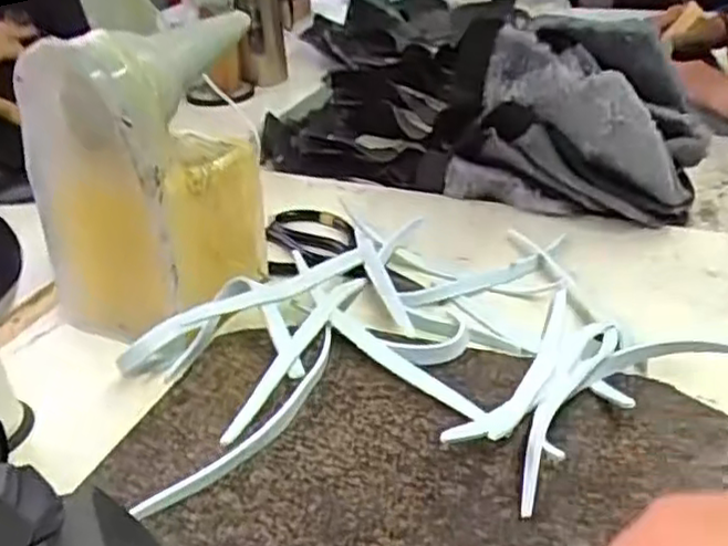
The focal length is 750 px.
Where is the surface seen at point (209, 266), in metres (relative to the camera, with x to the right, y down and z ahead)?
(-0.108, -0.004, 0.527)

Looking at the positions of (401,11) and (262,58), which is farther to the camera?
(401,11)

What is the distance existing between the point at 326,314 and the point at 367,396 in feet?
0.24

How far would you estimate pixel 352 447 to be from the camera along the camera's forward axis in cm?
41.8

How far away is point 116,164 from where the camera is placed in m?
0.47

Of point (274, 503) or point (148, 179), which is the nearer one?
point (274, 503)

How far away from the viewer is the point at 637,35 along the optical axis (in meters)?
0.65

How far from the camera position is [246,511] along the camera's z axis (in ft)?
1.25

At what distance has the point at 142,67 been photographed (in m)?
0.47

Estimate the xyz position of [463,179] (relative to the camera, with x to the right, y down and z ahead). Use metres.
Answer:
(0.092, -0.087, 0.702)

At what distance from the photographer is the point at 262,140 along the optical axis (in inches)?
36.06

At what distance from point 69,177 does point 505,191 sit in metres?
0.38

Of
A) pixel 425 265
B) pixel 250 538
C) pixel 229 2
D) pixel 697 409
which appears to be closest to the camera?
pixel 250 538

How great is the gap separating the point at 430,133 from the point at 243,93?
1.335 ft

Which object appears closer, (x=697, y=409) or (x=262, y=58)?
(x=697, y=409)

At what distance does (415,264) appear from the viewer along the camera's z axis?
61.3cm

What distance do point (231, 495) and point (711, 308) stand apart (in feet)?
1.22

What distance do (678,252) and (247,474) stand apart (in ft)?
1.34

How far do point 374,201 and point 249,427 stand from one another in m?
0.38

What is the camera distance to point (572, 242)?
0.65 m

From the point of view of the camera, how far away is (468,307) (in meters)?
0.56

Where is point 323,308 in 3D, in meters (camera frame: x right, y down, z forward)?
(-0.027, 0.024, 0.509)

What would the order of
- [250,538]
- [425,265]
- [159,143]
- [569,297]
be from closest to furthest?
1. [250,538]
2. [159,143]
3. [569,297]
4. [425,265]
